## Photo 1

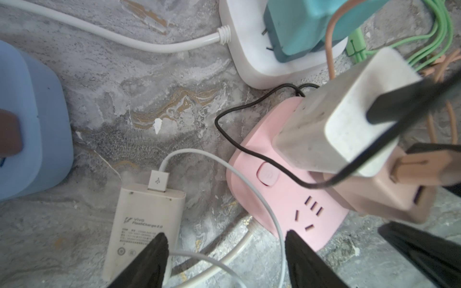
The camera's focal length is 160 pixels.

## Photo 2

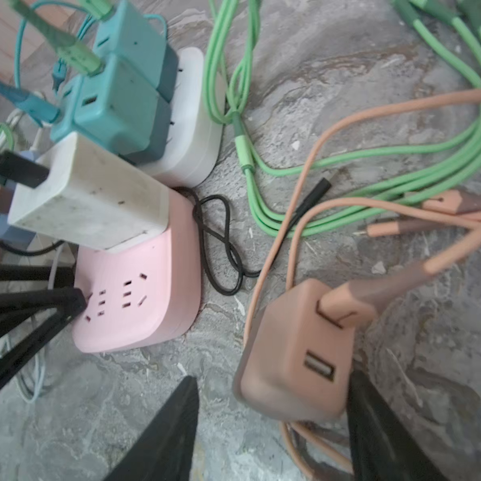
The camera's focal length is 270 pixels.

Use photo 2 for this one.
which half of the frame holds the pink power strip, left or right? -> left
